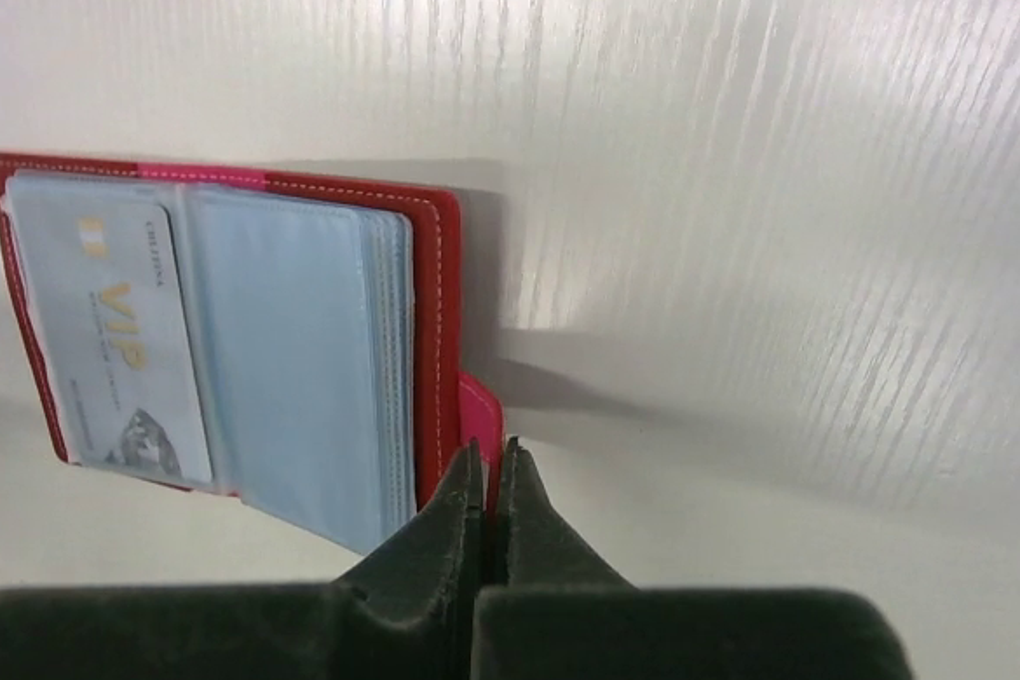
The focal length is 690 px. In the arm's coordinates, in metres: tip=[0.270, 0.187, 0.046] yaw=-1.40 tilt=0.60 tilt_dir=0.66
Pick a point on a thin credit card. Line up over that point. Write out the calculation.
Thin credit card: at (93, 239)
Going straight down, the gripper lands at: (540, 410)
Gap right in the picture: about -0.118 m
Gap up in the picture: about 0.043 m
Picture right, in the arm's axes = (cos(yaw), sin(yaw)) = (cos(-1.40), sin(-1.40)) = (0.170, -0.985)
Picture up, in the arm's axes = (-sin(yaw), cos(yaw)) = (0.985, 0.170)
Move = gap right * picture right + gap up * picture up = -0.118 * (0.170, -0.985) + 0.043 * (0.985, 0.170) = (0.022, 0.124) m
New position = tip + move = (0.270, 0.187) + (0.022, 0.124) = (0.292, 0.311) m
Length of the move = sqrt(0.022^2 + 0.124^2) = 0.126 m
Lined up already (within 0.02 m)? 0.126 >= 0.02, so no
